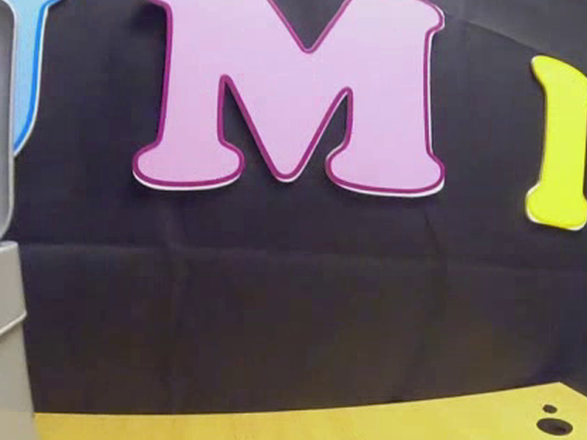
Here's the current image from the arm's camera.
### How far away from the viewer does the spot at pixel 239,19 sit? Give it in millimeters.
461mm

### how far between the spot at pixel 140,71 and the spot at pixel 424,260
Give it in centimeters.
41.9cm

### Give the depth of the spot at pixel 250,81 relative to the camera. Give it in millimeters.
472mm

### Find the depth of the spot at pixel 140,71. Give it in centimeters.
44.7cm

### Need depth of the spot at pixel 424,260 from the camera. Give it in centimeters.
56.0cm

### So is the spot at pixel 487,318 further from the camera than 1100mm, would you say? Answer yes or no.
No

